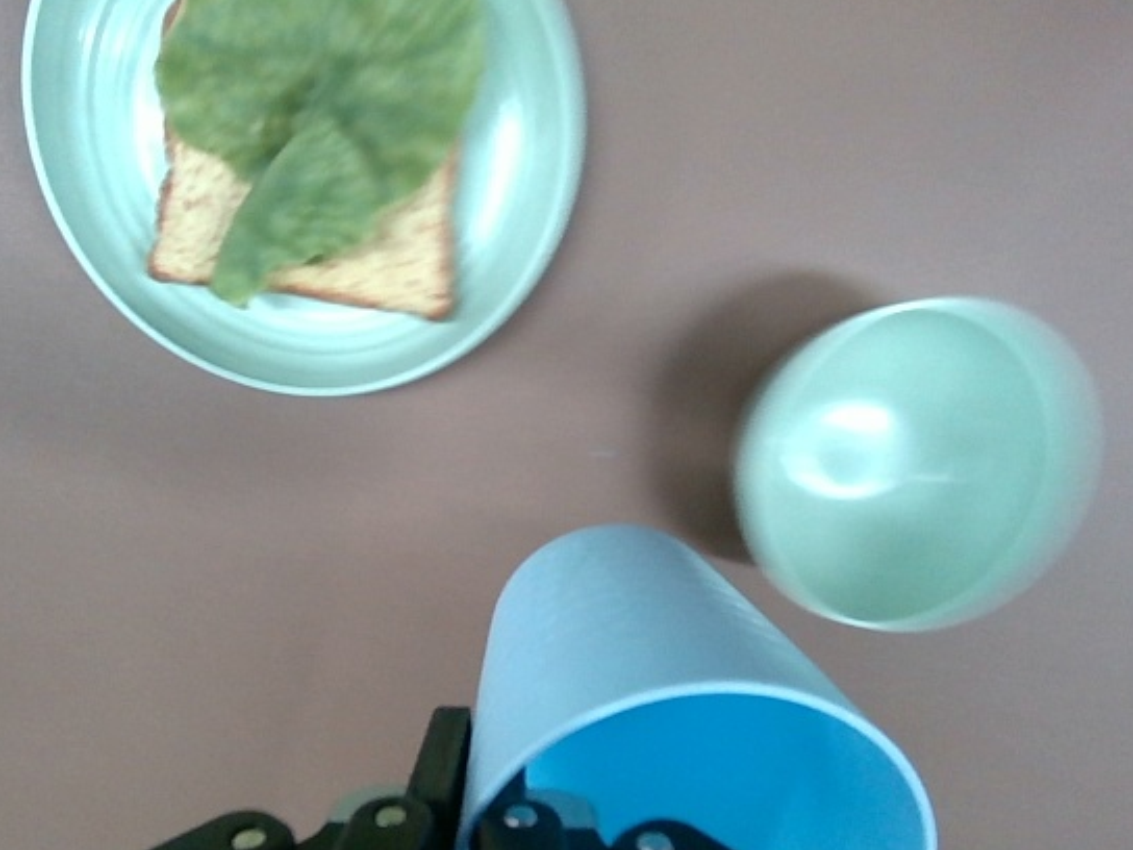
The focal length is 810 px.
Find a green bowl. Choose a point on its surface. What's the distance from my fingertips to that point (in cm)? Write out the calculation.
Where the fingertips would meet: pixel (476, 785), depth ≈ 16.4 cm
Green bowl: pixel (917, 469), depth ≈ 35.4 cm
Ahead = object depth - fingertip depth = 35.4 - 16.4 = 19.0 cm
Right of the fingertips ≈ 18.2 cm
Down from the fingertips ≈ -6.7 cm
Total distance = sqrt(ahead^2 + right^2 + down^2) = sqrt(19.0^2 + 18.2^2 + (-6.7)^2) = 27.2 cm
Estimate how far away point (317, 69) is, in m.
0.280
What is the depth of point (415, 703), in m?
0.387
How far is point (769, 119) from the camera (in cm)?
32.8
